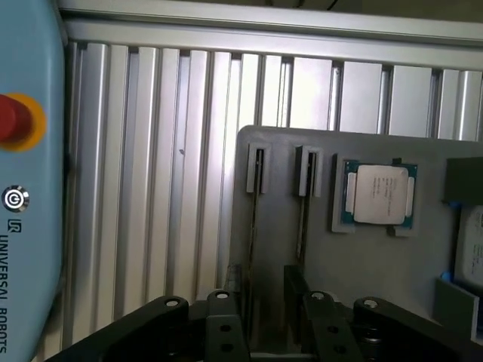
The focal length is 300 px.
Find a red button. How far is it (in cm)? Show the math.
Location: (16, 117)
Edge pixels: (16, 100), (16, 141)
Span in pixels = 141 − 100 = 41 px
True span ≈ 2.4 cm
Distance = focal length × true span / span in pixels = 300 × 2.4 / 41 = 17.6 cm
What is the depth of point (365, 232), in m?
0.228
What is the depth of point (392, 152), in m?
0.226
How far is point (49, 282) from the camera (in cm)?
19.7
